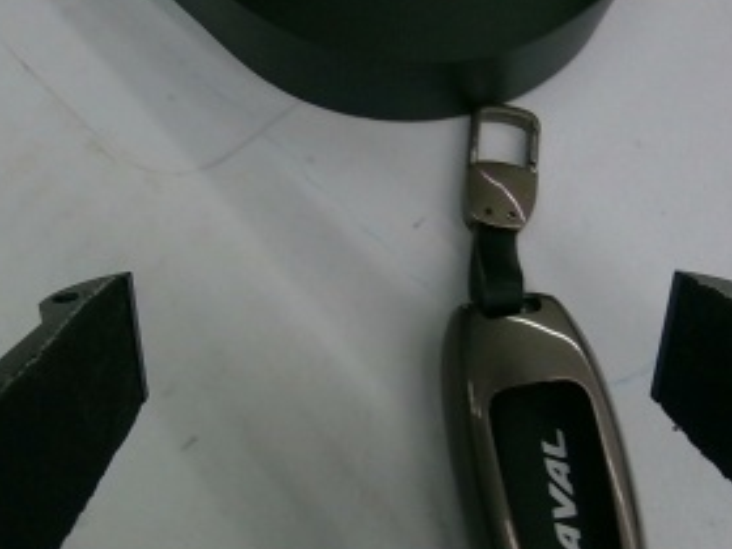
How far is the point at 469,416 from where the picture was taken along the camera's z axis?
0.14 m

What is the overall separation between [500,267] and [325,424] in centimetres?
6.1

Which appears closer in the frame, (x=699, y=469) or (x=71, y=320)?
(x=71, y=320)

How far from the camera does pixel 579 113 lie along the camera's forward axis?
0.18m

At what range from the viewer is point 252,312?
0.515 ft

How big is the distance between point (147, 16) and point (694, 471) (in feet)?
0.69

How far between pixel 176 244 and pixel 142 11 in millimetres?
85

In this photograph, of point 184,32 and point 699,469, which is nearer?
point 699,469

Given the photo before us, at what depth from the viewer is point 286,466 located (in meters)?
0.14

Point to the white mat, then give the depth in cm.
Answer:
(43, 129), 17.0 cm

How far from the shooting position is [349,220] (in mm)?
167

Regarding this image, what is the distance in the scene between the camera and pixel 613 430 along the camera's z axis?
0.444 ft

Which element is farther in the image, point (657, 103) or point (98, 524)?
point (657, 103)

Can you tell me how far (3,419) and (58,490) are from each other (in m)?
0.01

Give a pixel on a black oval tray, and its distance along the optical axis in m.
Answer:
(398, 66), 0.151 m

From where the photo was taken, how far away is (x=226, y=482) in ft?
0.47

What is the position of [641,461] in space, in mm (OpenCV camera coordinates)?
(72, 49, 151)

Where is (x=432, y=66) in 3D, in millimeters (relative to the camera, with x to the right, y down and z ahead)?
(17, -55, 151)

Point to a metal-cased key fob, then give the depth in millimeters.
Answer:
(555, 443), 142 millimeters

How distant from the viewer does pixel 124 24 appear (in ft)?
0.60
